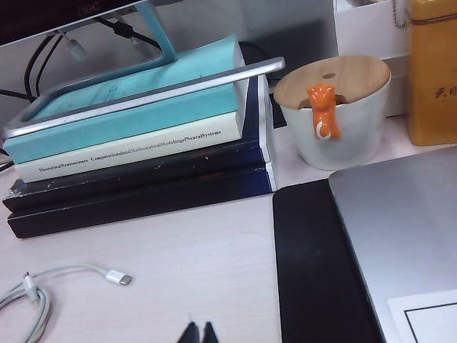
Would the orange cat have a bigger row number than the coil in an image array where row 0 is the top?
=> no
Moving from the laptop to the orange cat, does the horizontal pixel coordinate increase?
=> no
Which side of the coil, right or left, should a spoon go if it must sit between the coil and the orange cat in the picture?
=> right
If you swept your eyes down from the top edge of the picture, which of the orange cat or the coil would you come to first?
=> the orange cat
If I exchange the positions of the coil and the laptop, which way does the laptop travel in this photo, right or left?
=> left
